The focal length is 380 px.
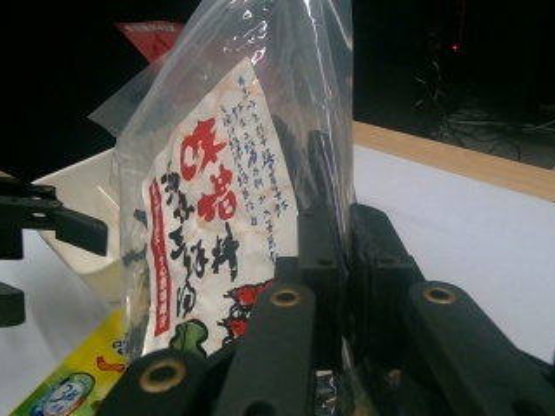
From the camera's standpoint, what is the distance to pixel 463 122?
1.892 m

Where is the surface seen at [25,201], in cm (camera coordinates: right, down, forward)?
(-17.1, -0.4, 26.8)

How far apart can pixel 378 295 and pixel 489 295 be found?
281 millimetres

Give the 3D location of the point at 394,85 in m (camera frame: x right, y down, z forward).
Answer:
(0.525, -0.547, 1.647)

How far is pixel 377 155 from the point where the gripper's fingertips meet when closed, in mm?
419

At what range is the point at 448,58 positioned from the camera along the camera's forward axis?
6.094 feet

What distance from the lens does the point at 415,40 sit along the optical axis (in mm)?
1554

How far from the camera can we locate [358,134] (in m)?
0.599

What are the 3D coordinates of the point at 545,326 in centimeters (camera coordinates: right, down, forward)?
(20.5, 9.1, 27.2)

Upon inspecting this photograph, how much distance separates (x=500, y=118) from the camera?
5.851 feet

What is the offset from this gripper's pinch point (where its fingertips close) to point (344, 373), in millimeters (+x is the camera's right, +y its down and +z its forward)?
(-3, 29, -31)

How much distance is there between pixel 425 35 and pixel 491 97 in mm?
467

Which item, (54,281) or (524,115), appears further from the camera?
(524,115)

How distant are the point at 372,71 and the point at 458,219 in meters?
1.396

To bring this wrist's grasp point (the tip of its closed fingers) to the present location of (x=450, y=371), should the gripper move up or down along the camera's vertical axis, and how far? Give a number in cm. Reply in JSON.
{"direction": "down", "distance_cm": 1.7}

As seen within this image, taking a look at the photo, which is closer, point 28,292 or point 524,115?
point 28,292

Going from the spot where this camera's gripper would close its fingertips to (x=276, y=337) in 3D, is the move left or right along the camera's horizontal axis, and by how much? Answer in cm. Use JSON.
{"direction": "left", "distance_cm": 1.8}

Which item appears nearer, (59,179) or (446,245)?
(446,245)

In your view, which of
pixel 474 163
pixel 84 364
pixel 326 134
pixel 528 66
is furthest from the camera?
pixel 528 66

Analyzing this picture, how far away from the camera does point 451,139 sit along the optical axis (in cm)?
176.4

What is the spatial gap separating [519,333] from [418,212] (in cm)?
16.0

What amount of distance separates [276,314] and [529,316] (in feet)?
0.989

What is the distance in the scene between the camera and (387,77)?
1628 millimetres

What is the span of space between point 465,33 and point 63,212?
2.067 m

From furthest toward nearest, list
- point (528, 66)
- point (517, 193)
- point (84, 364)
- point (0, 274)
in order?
point (528, 66)
point (0, 274)
point (517, 193)
point (84, 364)

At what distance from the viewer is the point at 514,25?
1.521 m

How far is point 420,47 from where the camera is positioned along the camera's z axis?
1.656 metres
